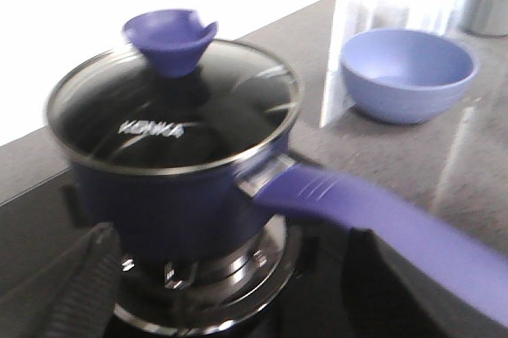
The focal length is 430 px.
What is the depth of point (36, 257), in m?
0.374
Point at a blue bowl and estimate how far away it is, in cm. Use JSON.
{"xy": [404, 75], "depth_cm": 56.4}
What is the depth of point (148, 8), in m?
0.553
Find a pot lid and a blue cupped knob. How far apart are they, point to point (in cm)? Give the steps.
Pot lid: pixel (125, 116), depth ≈ 26.5 cm
Blue cupped knob: pixel (182, 30), depth ≈ 28.5 cm
Offset in the image plane ≈ 6.6 cm
Depth offset = 28.5 − 26.5 = 2.0 cm
Distance = √(offset in the image plane² + depth offset²) = √(6.6² + 2.0²) = 6.9 cm
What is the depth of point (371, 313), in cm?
9.5
